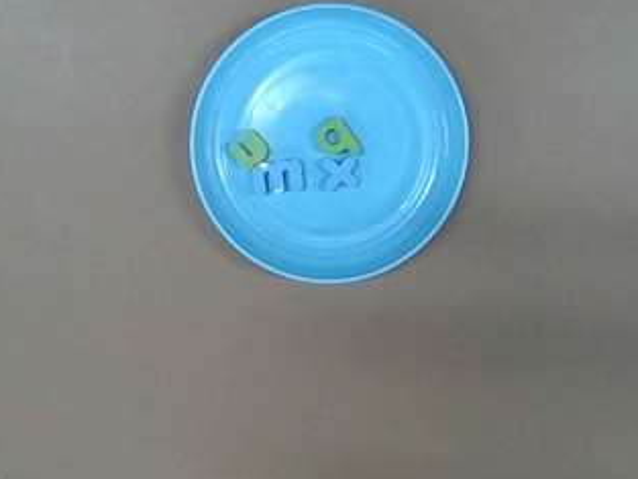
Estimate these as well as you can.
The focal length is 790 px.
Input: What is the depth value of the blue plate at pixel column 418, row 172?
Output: 585 millimeters.
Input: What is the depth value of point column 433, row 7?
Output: 578 millimeters.
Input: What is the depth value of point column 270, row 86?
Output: 577 millimeters.
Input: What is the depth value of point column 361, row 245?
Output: 591 millimeters.
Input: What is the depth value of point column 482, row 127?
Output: 594 millimeters.
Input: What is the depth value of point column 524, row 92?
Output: 591 millimeters.
